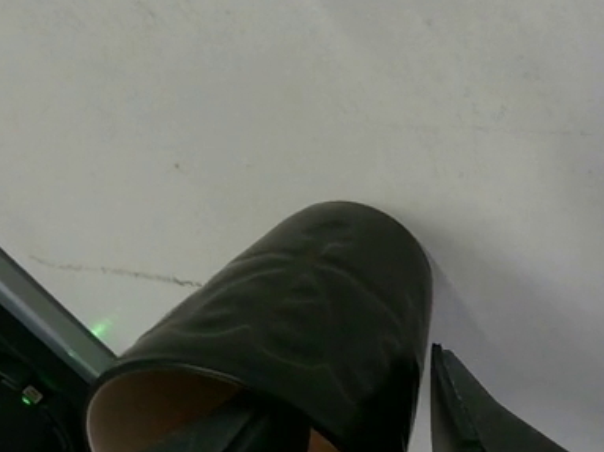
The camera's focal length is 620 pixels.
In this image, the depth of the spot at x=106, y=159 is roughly 202 millimetres.
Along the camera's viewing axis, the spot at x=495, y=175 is 153 millimetres out.
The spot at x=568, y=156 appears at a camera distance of 143 millimetres.
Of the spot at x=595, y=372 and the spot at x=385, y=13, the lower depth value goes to the spot at x=385, y=13.
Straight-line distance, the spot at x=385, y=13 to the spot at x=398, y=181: 42 millimetres.
